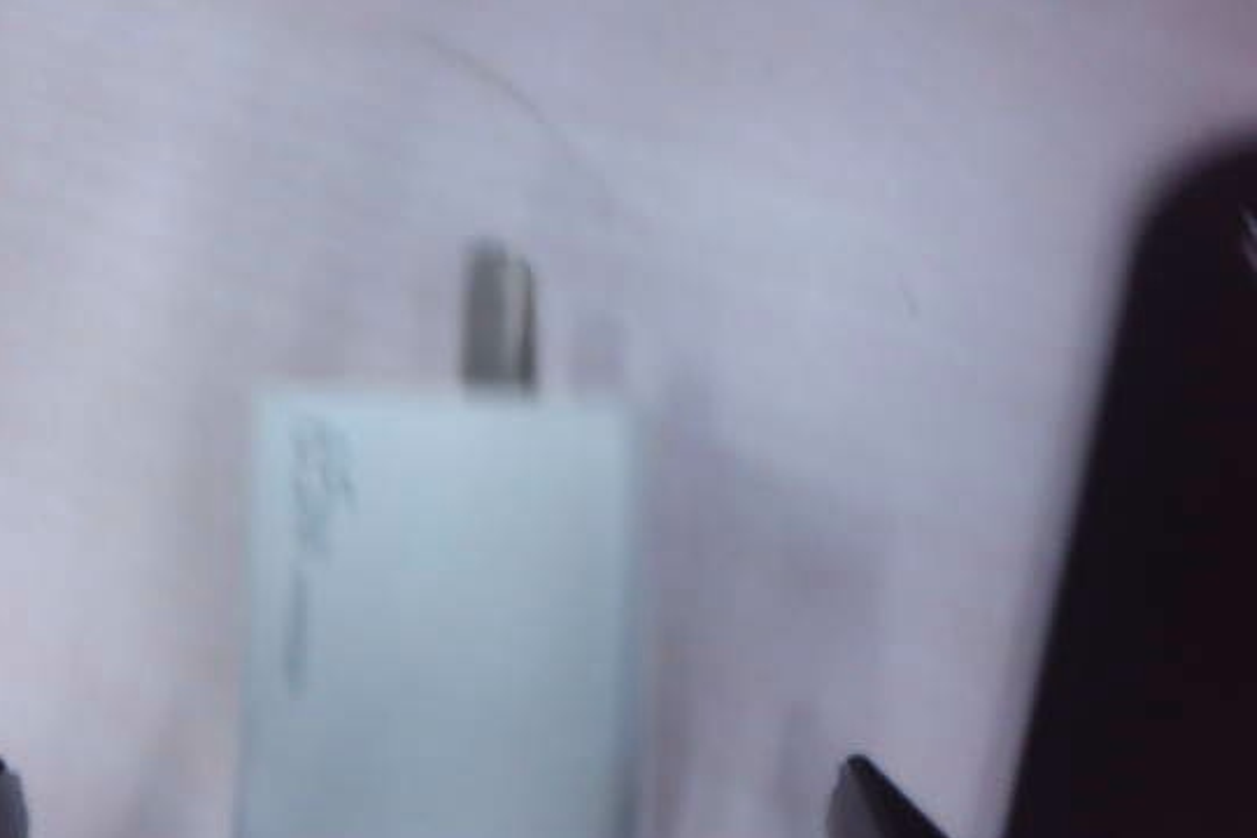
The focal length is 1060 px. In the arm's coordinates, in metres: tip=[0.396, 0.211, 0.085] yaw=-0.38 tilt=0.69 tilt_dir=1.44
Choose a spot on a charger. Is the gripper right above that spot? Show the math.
Charger: at (445, 648)
Spot straight below the gripper: (454, 749)
Offset right in the picture ≈ -0.001 m
Offset up in the picture ≈ 0.010 m
Picture right, in the arm's axes = (cos(yaw), sin(yaw)) = (cos(-0.38), sin(-0.38)) = (0.929, -0.371)
Picture up, in the arm's axes = (-sin(yaw), cos(yaw)) = (0.371, 0.929)
Move = offset right × picture right + offset up × picture up = -0.001 × (0.929, -0.371) + 0.010 × (0.371, 0.929) = (0.003, 0.010) m
Goal = tip + move = (0.396, 0.211) + (0.003, 0.010) = (0.399, 0.221) m
Length of the move = √(0.003² + 0.010²) = 0.010 m
Lined up (within 0.02 m)? 0.010 < 0.02, so yes
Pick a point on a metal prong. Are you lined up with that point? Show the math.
Metal prong: at (501, 317)
Spot straight below the gripper: (454, 749)
Offset right in the picture ≈ -0.004 m
Offset up in the picture ≈ 0.049 m
Picture right, in the arm's axes = (cos(yaw), sin(yaw)) = (cos(-0.38), sin(-0.38)) = (0.929, -0.371)
Picture up, in the arm's axes = (-sin(yaw), cos(yaw)) = (0.371, 0.929)
Move = offset right × picture right + offset up × picture up = -0.004 × (0.929, -0.371) + 0.049 × (0.371, 0.929) = (0.014, 0.047) m
Goal = tip + move = (0.396, 0.211) + (0.014, 0.047) = (0.410, 0.258) m
Length of the move = √(0.014² + 0.047²) = 0.049 m
Lined up (within 0.02 m)? 0.049 ≥ 0.02, so no
